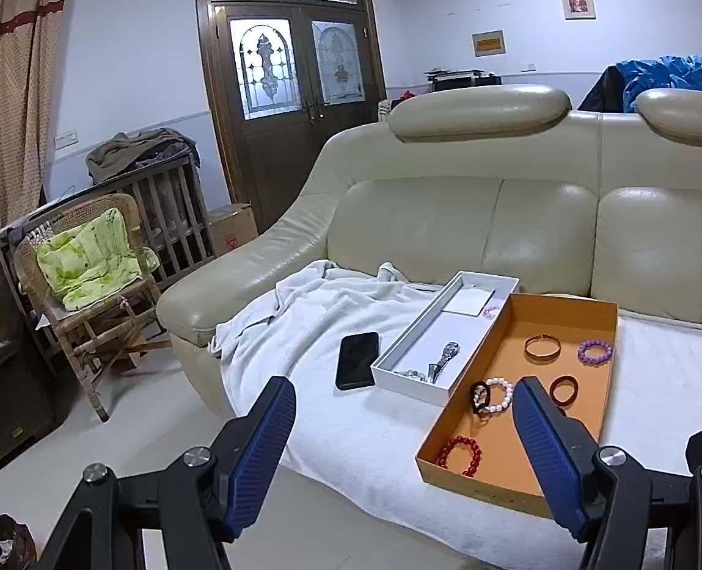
What's the distance from my viewpoint to pixel (x=285, y=237) (centimeters)? No need to be exact. Reply in plain English.
The scene depth at pixel (x=285, y=237) is 115 centimetres.
Tell which is farther away: pixel (x=379, y=158) or pixel (x=391, y=44). Reply in plain English.
Of pixel (x=379, y=158) and pixel (x=391, y=44), the camera is farther from pixel (x=391, y=44).
Find the depth of pixel (x=470, y=22). Use centimeters. No need to be exact. Reply in plain English.
The distance between the camera and pixel (x=470, y=22) comes out to 342 centimetres.
is pixel (x=379, y=498) nearer to camera compared to pixel (x=625, y=121)
Write 1 for yes and 0 for no.
1
Tell me how far into the scene pixel (x=154, y=137) sits, measured from the camera. Use centimeters. No need to be exact. Reply in plain English.
The estimated depth of pixel (x=154, y=137) from the camera is 196 centimetres.
Estimate the true distance between pixel (x=625, y=121) and pixel (x=391, y=44). Use centimeters. No need to be exact. Reply in plain English.
The distance separating pixel (x=625, y=121) and pixel (x=391, y=44) is roughly 413 centimetres.
